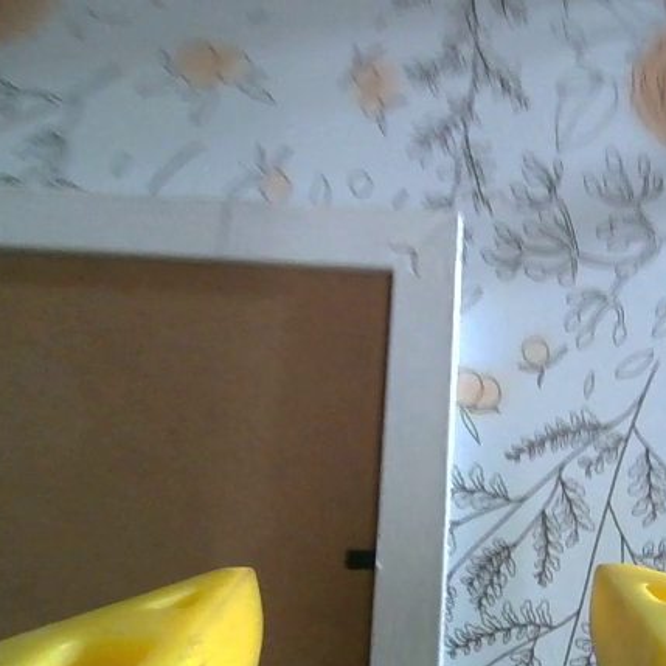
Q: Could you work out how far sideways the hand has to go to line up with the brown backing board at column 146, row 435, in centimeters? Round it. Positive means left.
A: 7
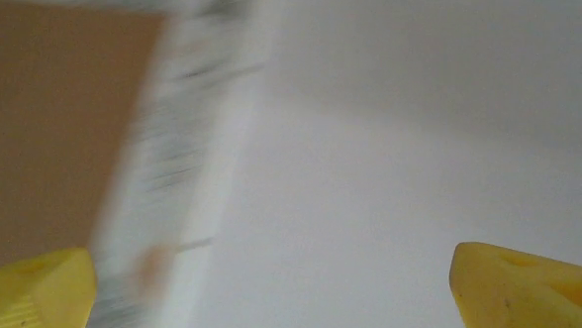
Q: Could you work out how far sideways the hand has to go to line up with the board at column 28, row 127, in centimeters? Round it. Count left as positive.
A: 20
